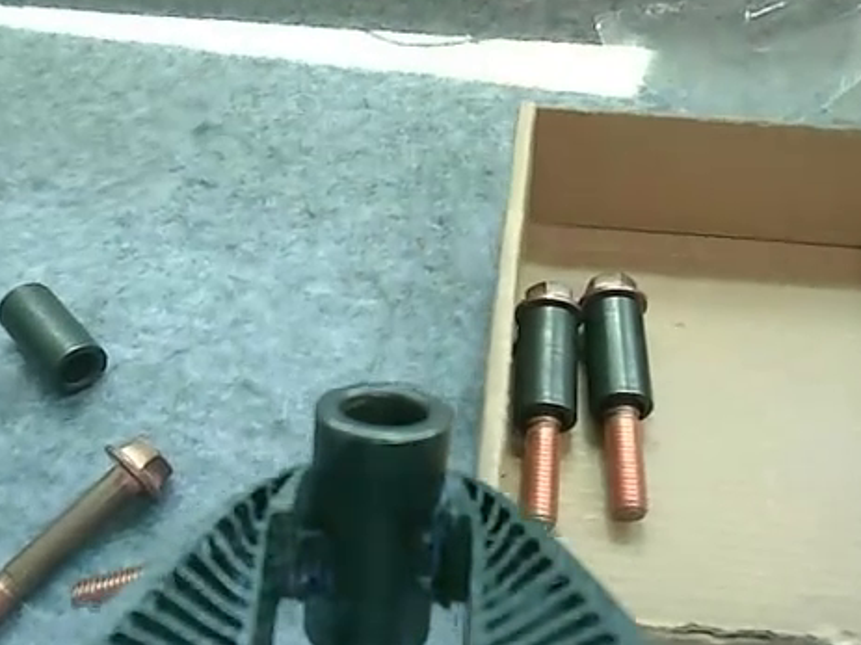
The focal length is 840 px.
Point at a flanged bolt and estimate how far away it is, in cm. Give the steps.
Location: (618, 389)
Edge pixels: (611, 273), (629, 522)
Size in the image = sqrt((629 - 611)**2 + (522 - 273)**2) = 250 px
True size ~ 7.4 cm
Distance from the camera = focal length * true size / size in the image = 840 * 7.4 / 250 = 24.9 cm
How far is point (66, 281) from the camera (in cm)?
27.6
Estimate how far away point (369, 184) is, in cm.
30.5
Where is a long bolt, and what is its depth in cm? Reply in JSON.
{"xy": [140, 473], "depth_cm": 21.8}
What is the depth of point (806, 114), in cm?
32.2
